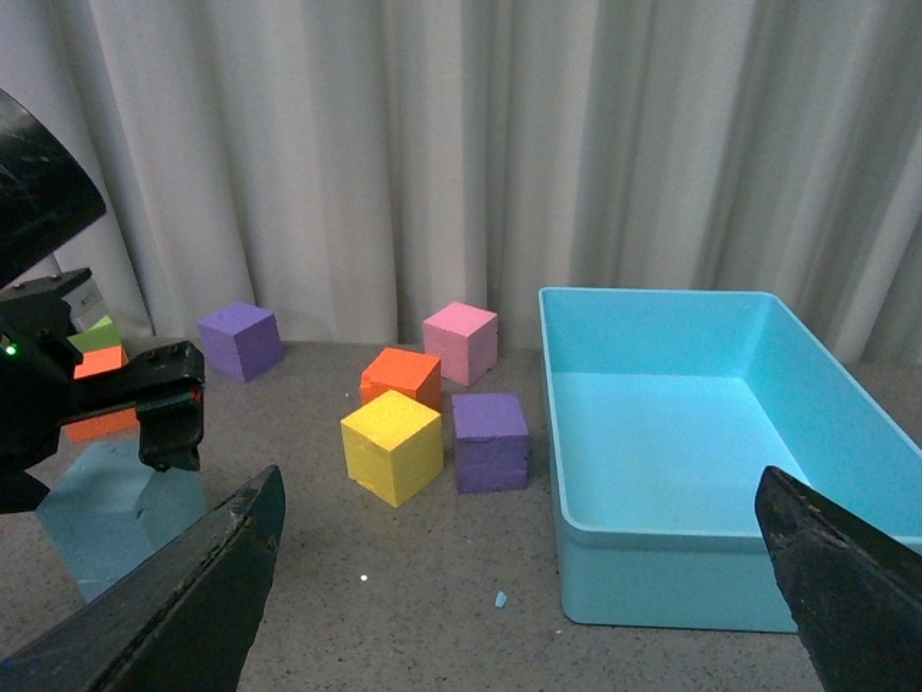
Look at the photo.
<question>To get my fingers lined up with the light sky-blue foam cube at (113, 511), which way and how far do I move sideways, in cm? Answer in JSON. Use signs: + is left.</question>
<answer>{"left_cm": 19.6}</answer>
<question>What distance along the pointing axis separates the jaws from the light sky-blue foam cube at (113, 511), in cm? Answer in JSON.</question>
<answer>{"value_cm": 14.5}</answer>
<question>by how far is the light sky-blue foam cube at (113, 511) above or below the gripper axis in the wrist cam image
(in cm) Answer in JSON. Use signs: + is up.</question>
<answer>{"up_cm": -15.7}</answer>
